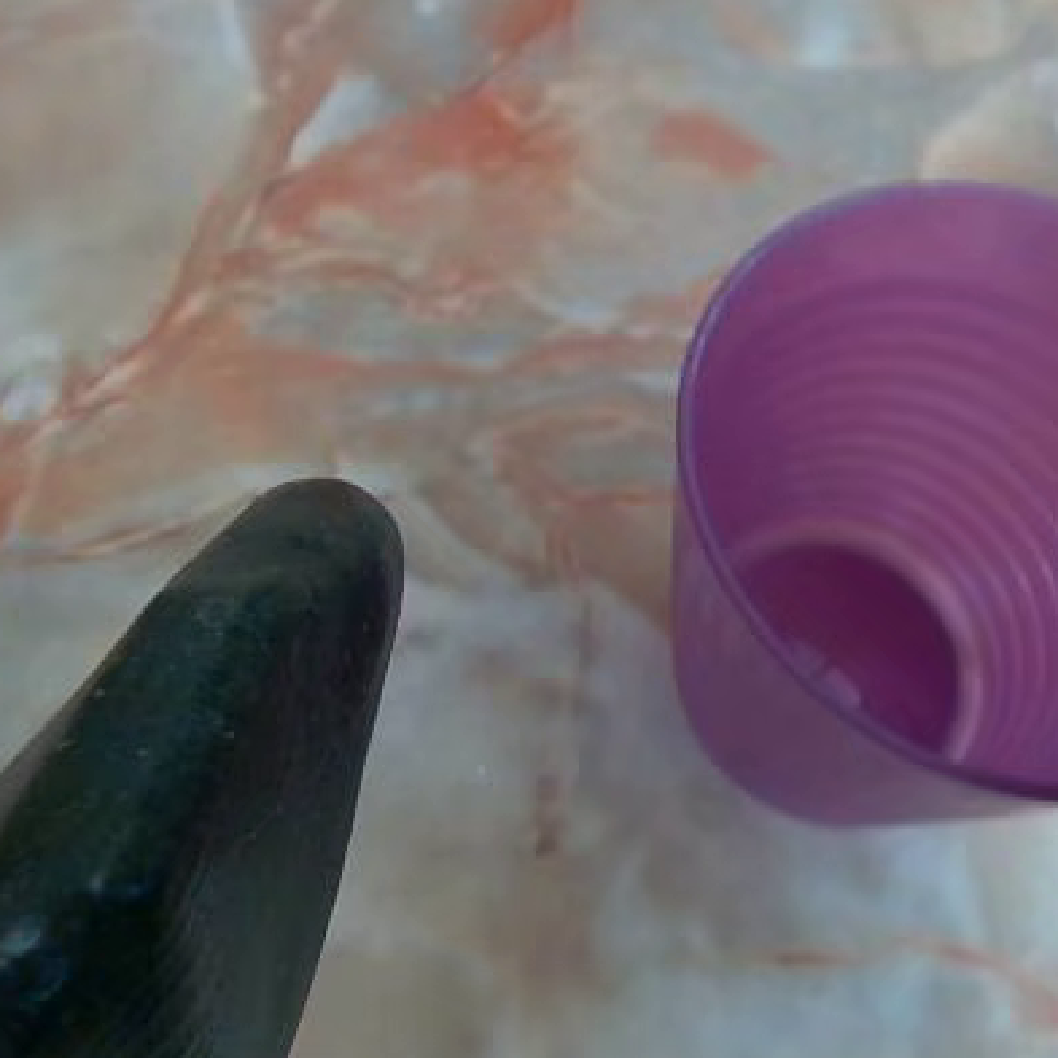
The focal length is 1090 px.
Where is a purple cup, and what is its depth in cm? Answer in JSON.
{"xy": [986, 494], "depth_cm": 17.0}
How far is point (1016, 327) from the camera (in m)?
0.146
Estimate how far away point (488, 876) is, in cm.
17.4
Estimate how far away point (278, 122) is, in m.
0.241
